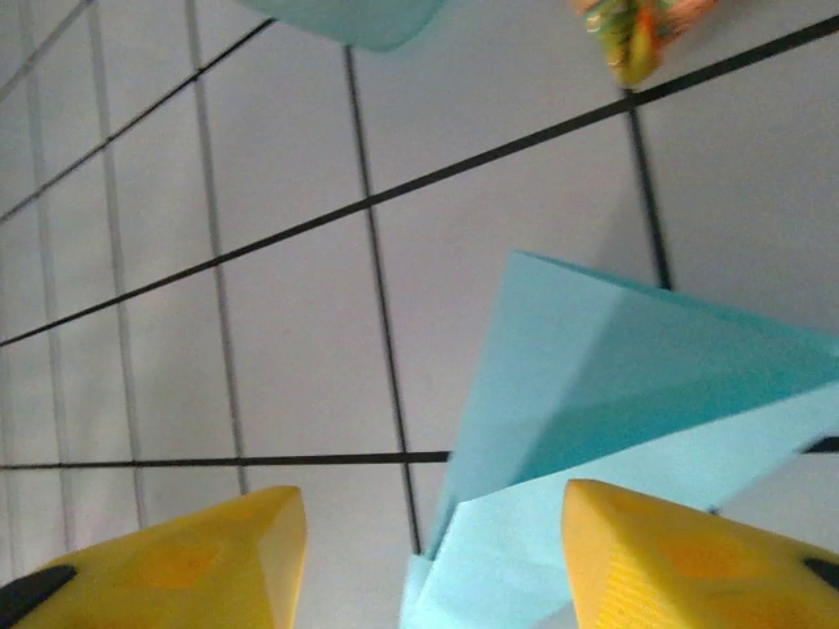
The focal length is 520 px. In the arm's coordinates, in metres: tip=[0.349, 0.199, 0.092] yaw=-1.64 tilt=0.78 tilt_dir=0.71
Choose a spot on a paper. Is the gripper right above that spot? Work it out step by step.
Paper: pixel (645, 389)
Going straight down, the gripper lands at: (575, 444)
Offset right in the image ≈ 0.021 m
Offset up in the image ≈ 0.016 m
Image right, in the arm's axes = (cos(yaw), sin(yaw)) = (cos(-1.64), sin(-1.64)) = (-0.069, -0.998)
Image up, in the arm's axes = (-sin(yaw), cos(yaw)) = (0.998, -0.069)
Move = offset right × image right + offset up × image up = 0.021 × (-0.069, -0.998) + 0.016 × (0.998, -0.069) = (0.015, -0.022) m
New position = tip + move = (0.349, 0.199) + (0.015, -0.022) = (0.364, 0.177) m
Distance to move = √(0.015² + (-0.022)²) = 0.027 m
Lined up (within 0.02 m)? 0.027 ≥ 0.02, so no
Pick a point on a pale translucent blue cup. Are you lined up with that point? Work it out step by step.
Pale translucent blue cup: pixel (374, 25)
Going straight down, the gripper lands at: (575, 444)
Offset right in the image ≈ -0.054 m
Offset up in the image ≈ 0.140 m
Image right, in the arm's axes = (cos(yaw), sin(yaw)) = (cos(-1.64), sin(-1.64)) = (-0.069, -0.998)
Image up, in the arm's axes = (-sin(yaw), cos(yaw)) = (0.998, -0.069)
Move = offset right × image right + offset up × image up = -0.054 × (-0.069, -0.998) + 0.140 × (0.998, -0.069) = (0.143, 0.044) m
New position = tip + move = (0.349, 0.199) + (0.143, 0.044) = (0.492, 0.243) m
Distance to move = √(0.143² + 0.044²) = 0.150 m
Lined up (within 0.02 m)? 0.150 ≥ 0.02, so no
